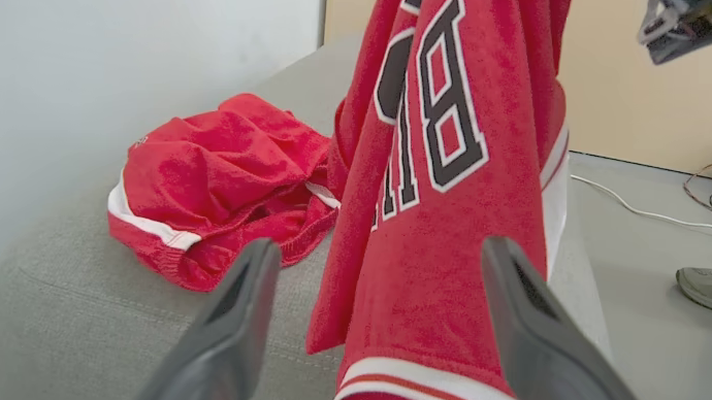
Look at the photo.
Query: What distance is there between the spot at pixel column 641, row 220 and the spot at pixel column 628, row 13 in mm?
Result: 595 millimeters
Query: In terms of distance from the camera, does the spot at pixel column 98, row 375 exceed the spot at pixel column 476, row 70? Reply YES or NO.
Result: YES
Query: From the camera's point of view, is the spot at pixel column 326, row 364 more than 170 millimeters away? Reply YES or NO.
Result: YES
Query: In terms of distance from the camera, does the spot at pixel column 234, row 336 exceed the spot at pixel column 628, row 13? Reply YES or NO.
Result: NO
